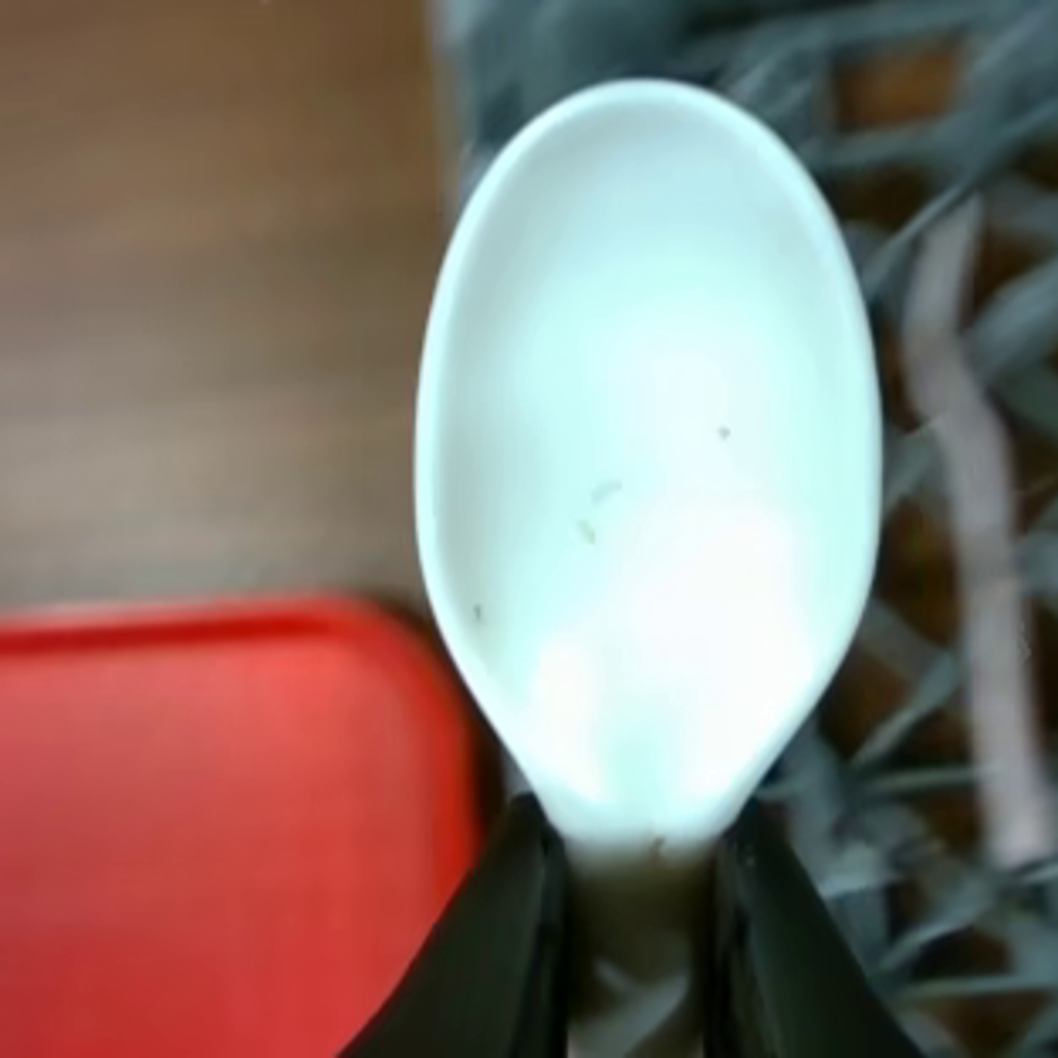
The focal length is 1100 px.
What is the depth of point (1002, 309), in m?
0.290
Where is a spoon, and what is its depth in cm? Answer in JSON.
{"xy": [643, 393], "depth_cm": 10.1}
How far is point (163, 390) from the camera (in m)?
0.345
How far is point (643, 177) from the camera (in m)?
0.101
